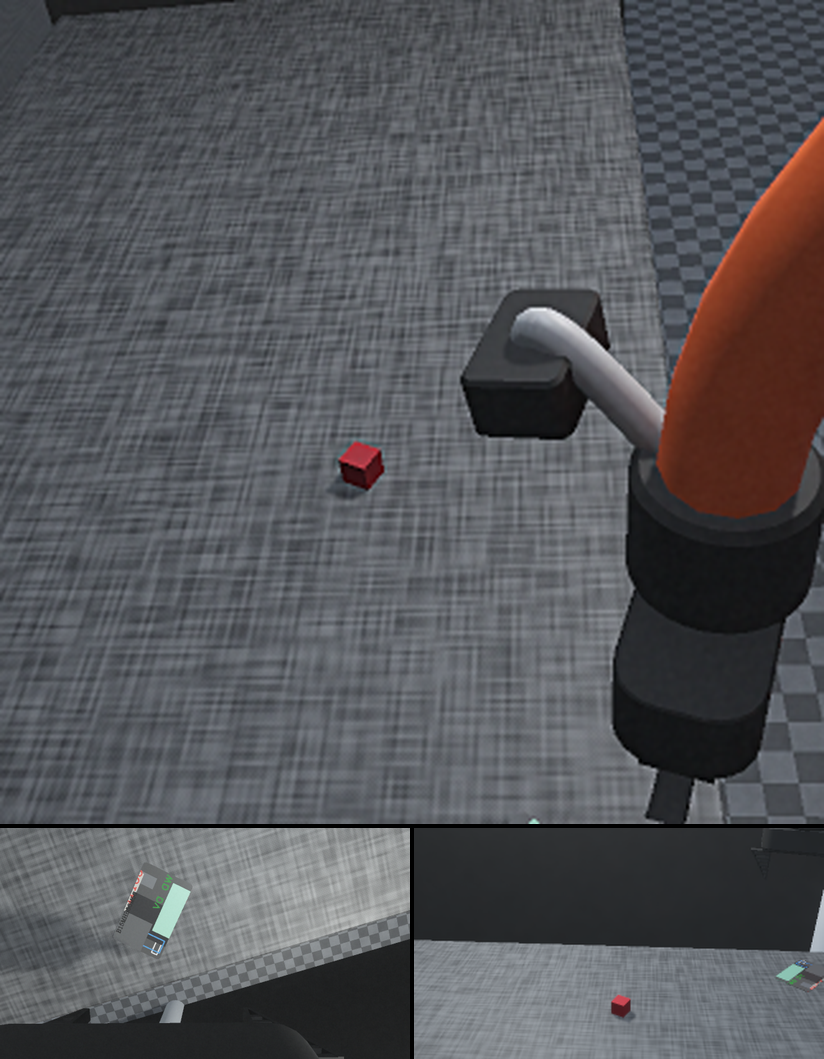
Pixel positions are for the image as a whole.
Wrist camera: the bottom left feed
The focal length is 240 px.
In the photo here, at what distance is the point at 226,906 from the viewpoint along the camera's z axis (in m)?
0.24

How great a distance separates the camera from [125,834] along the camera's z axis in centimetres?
23.3

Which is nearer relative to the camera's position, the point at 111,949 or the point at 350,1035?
the point at 111,949

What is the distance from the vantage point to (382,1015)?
58.9 cm

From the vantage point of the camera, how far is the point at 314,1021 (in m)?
0.65

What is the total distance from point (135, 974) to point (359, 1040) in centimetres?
53.5

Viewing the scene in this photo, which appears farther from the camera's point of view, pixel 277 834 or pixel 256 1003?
pixel 256 1003

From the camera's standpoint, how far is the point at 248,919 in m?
0.25

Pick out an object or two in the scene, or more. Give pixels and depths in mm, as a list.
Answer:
- card (152, 910): 245 mm

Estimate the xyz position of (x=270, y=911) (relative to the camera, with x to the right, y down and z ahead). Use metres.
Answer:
(0.068, -0.033, 0.245)

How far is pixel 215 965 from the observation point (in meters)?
0.25

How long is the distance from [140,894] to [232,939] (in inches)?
4.17

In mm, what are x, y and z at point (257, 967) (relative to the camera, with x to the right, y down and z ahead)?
(223, 103, 1014)

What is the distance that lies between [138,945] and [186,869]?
3.65 inches

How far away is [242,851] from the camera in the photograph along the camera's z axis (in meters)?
0.23

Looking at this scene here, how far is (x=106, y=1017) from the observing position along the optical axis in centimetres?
105.7

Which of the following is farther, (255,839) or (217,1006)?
(217,1006)

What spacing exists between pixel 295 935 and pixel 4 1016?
1.089 ft
